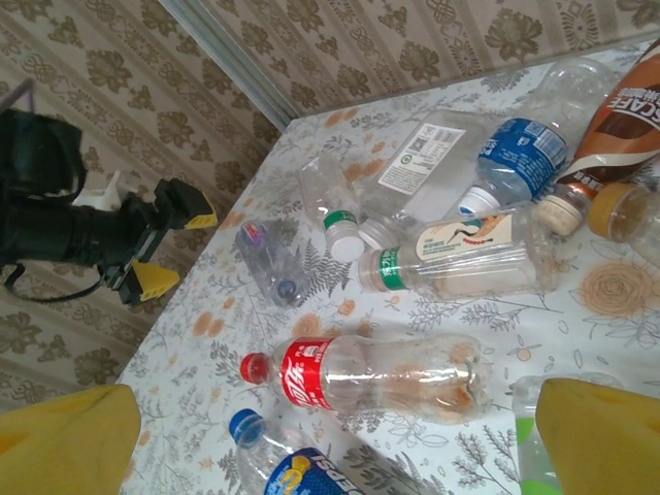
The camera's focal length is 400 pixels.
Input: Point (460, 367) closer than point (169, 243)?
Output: Yep.
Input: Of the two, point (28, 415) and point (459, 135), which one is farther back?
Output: Point (459, 135).
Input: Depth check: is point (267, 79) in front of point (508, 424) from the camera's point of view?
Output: Nope.
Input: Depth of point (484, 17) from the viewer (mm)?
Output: Approximately 483 mm.
